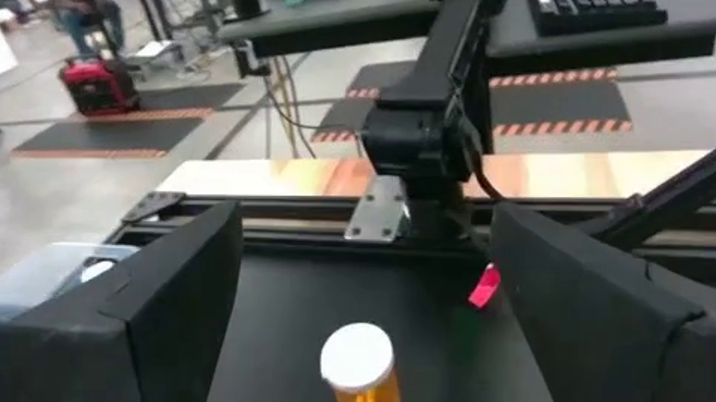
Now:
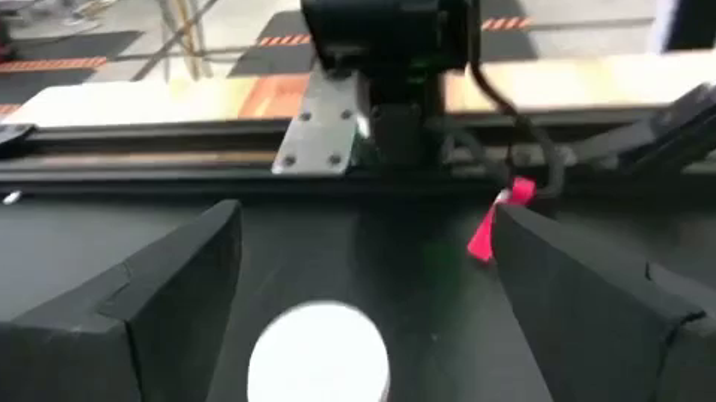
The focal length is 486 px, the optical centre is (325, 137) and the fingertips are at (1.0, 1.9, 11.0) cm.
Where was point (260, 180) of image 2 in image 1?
[336, 243]
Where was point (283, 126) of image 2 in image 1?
[353, 203]
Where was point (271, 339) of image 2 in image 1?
[325, 351]
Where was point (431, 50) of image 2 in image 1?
[443, 173]
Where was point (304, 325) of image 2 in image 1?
[343, 337]
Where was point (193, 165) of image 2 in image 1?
[292, 229]
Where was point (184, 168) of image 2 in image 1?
[285, 231]
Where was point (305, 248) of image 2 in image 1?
[362, 293]
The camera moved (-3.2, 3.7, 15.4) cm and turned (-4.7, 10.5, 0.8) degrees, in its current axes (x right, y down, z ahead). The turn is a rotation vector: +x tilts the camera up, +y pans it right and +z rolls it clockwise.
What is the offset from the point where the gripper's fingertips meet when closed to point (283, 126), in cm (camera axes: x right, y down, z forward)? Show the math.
Match in image 1: (353, 203)
Lens distortion: small
Corrected for the turn = (353, 203) rotated by (4.7, -10.5, -0.8) degrees = (264, 163)
Shift in y = 163 - 126 = 37 px
Pixels from centre = 163 - 137 = 26 px
Depth = (focal length * move down - pixels from centre * move ahead) / shift = (486 * 3.7 - 26 * 15.4) / 37 = (1798.2 - 400.4) / 37 = 1397.8 / 37 = 37.8 cm
Right of the camera = (x - centre x) * depth / focal length = (283 - 325) * 37.8 / 486 = -3.3 cm
Down from the camera = (y - centre y) * depth / focal length = (126 - 137) * 37.8 / 486 = -0.9 cm
Offset = (right, down, depth) - fingertips = (-3.3, -0.9, 37.8) - (1.0, 1.9, 11.0) = (-4.3, -2.8, 26.8) cm
Is that point where the fingertips would close? no
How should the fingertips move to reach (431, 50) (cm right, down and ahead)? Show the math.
Match in image 1: (443, 173)
Lens distortion: small
Corrected for the turn = (443, 173) rotated by (4.7, -10.5, -0.8) degrees = (352, 132)
Shift in y = 132 - 50 = 82 px
Pixels from centre = 132 - 137 = -5 px
Depth = (focal length * move down - pixels from centre * move ahead) / shift = (486 * 3.7 - (-5) * 15.4) / 82 = (1798.2 - (-77)) / 82 = 1875.2 / 82 = 22.9 cm
Right of the camera = (x - centre x) * depth / focal length = (431 - 325) * 22.9 / 486 = 5.0 cm
Down from the camera = (y - centre y) * depth / focal length = (50 - 137) * 22.9 / 486 = -4.1 cm
Offset = (right, down, depth) - fingertips = (5.0, -4.1, 22.9) - (1.0, 1.9, 11.0) = (4.0, -6.0, 11.9) cm
Is that point where the fingertips would close? no
